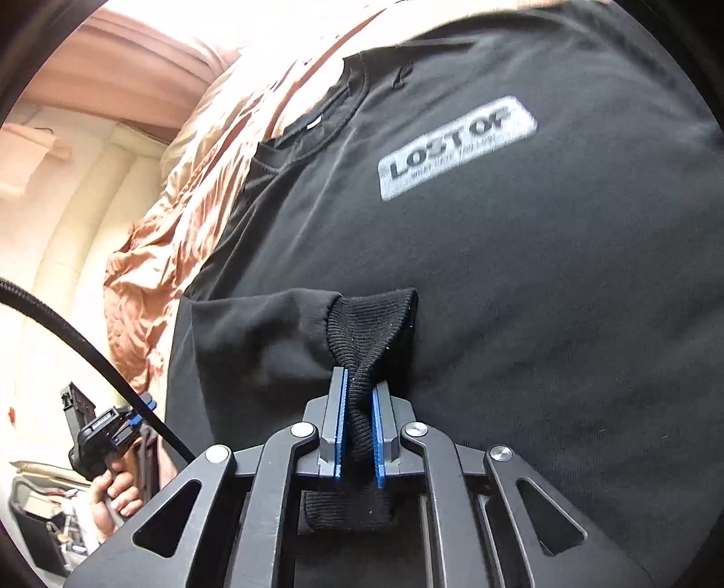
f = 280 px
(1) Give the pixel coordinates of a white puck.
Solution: The camera can't see the white puck from here.
(2) How long would a straight line from the spot at (564, 421) to the spot at (408, 120) be (cm)?
Solution: approximately 19 centimeters
(3) How far away does the black sweatshirt at (498, 272) sit from the point where this was shot (cm)?
Solution: approximately 11 centimeters
(4) Locate the ribbed black cuff and estimate the distance from the camera (cm).
Solution: (376, 326), 12 centimeters
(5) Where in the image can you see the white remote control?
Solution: No white remote control in view, so I can't say.
